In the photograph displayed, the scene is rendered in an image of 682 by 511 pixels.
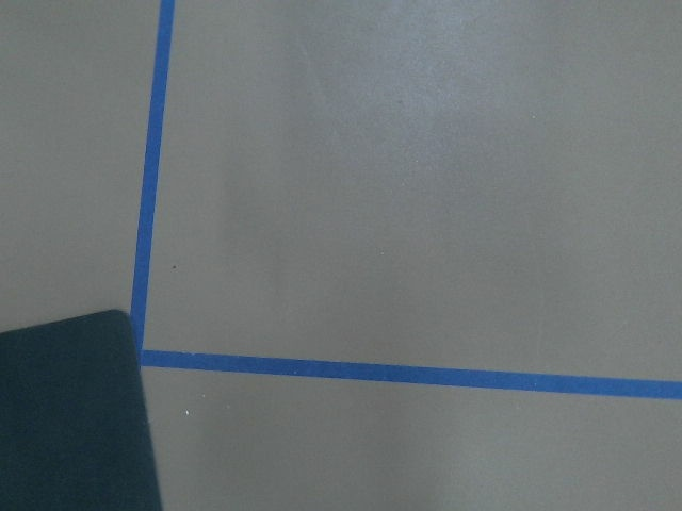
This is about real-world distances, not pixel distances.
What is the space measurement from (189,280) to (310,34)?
0.17 meters

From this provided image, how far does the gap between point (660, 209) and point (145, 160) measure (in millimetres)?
317

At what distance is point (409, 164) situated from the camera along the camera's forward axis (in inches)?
11.91

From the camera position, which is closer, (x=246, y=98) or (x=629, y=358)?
(x=629, y=358)

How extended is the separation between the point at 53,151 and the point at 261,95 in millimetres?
142

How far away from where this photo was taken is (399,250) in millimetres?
298

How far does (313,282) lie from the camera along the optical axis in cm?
30.0

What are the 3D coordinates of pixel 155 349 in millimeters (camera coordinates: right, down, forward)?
(-115, 60, 304)

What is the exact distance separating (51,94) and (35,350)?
168 millimetres

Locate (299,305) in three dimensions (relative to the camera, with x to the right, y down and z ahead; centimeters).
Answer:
(-2.5, 3.1, 30.0)

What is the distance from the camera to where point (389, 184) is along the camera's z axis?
302 mm

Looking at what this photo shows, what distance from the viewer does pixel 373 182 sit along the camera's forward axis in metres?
0.30

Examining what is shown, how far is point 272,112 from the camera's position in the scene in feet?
1.02

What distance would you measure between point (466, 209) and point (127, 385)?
23.4cm

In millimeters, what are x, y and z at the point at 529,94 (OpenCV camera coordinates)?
(115, -98, 301)

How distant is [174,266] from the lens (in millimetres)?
308

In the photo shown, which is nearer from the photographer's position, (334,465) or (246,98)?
(334,465)

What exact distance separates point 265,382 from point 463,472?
12.7cm

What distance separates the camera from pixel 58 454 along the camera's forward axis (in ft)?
0.99

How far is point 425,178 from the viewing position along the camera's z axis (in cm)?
30.1

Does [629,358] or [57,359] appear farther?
[57,359]
